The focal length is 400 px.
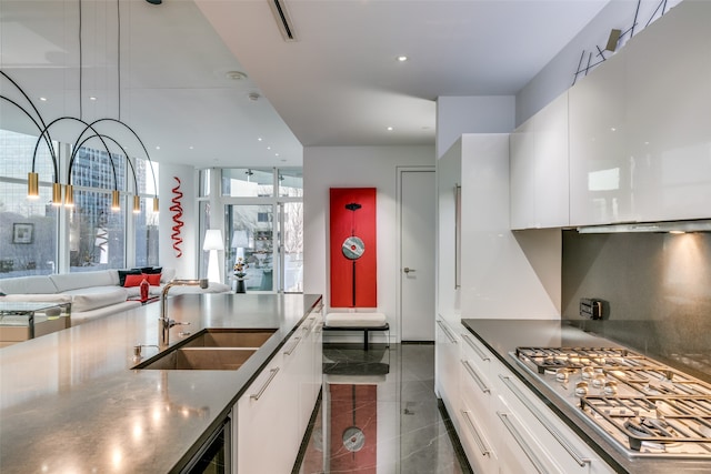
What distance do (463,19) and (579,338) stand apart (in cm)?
187

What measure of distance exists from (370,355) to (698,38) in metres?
4.41

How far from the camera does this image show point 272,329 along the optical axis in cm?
229

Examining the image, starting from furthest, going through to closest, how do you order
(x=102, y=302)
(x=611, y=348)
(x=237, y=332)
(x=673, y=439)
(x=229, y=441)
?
(x=102, y=302) → (x=237, y=332) → (x=611, y=348) → (x=229, y=441) → (x=673, y=439)

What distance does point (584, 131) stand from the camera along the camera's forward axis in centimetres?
172

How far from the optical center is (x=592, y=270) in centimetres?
230

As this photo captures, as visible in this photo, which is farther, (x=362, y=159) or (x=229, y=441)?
(x=362, y=159)

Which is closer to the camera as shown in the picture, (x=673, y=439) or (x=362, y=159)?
(x=673, y=439)

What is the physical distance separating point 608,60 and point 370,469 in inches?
97.9

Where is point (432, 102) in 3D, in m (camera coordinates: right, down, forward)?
(0.70, -1.22, 3.63)

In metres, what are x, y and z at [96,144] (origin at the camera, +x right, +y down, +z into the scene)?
(-4.85, -1.72, 7.47)

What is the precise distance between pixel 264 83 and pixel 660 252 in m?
2.79

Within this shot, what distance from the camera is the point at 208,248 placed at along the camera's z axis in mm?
8594

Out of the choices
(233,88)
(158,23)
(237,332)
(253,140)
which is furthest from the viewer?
(253,140)

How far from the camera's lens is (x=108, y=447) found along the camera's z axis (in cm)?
95

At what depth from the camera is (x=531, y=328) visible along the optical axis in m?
2.43

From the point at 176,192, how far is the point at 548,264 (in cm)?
808

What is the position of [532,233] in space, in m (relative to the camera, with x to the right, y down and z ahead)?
(1.19, -0.02, 2.69)

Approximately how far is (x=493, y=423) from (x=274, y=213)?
7577 mm

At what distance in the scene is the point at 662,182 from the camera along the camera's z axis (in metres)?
1.25

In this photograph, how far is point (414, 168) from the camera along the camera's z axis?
218 inches

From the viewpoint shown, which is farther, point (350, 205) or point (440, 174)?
point (350, 205)

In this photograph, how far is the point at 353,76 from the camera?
3.02 m
